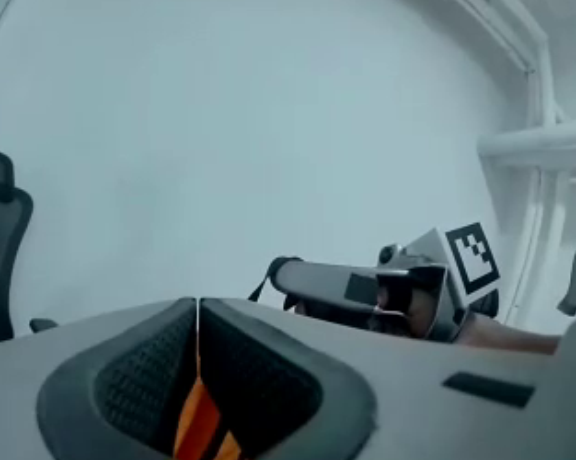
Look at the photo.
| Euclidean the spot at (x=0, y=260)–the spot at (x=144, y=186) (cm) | 59.9 |
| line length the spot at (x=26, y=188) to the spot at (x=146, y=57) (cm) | 73.7 |
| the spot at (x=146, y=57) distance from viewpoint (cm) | 87.9 |
